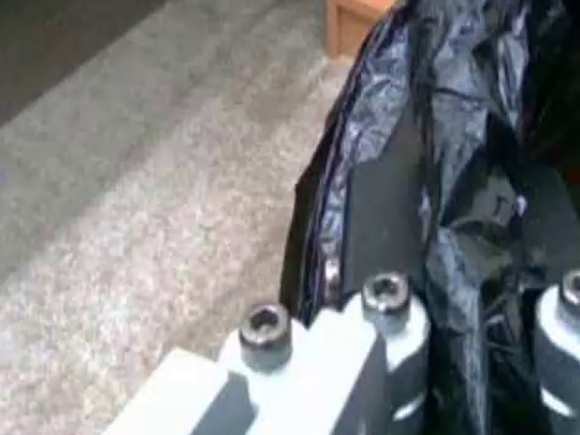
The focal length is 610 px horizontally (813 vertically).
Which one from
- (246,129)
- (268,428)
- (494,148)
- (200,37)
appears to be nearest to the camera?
(268,428)

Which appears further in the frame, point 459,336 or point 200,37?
point 200,37

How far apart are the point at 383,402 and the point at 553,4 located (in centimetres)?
7.7

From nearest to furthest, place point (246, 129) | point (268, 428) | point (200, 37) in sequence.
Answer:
point (268, 428) → point (246, 129) → point (200, 37)

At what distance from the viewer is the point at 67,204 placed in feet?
1.99

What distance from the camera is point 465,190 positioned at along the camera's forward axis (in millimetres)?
98

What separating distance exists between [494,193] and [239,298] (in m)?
0.44

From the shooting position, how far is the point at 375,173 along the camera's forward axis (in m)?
0.12

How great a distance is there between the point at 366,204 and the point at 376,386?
0.106 ft

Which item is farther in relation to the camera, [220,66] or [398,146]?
[220,66]

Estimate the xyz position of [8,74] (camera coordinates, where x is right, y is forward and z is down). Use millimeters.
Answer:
(-316, 734, -124)

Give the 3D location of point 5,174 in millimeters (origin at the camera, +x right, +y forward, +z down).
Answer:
(-273, 638, -33)

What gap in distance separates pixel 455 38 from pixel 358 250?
3.5 centimetres

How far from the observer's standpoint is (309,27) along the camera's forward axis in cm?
75.8

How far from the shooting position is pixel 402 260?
0.331ft

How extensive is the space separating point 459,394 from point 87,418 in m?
0.43

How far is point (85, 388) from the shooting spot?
0.49 m

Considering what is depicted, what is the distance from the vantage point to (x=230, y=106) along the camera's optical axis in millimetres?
678

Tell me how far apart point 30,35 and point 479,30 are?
770mm

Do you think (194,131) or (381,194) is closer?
(381,194)

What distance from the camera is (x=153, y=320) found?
1.712ft

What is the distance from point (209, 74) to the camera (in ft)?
2.34

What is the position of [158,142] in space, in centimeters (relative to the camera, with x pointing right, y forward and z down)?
(-13.2, 65.0, -5.9)
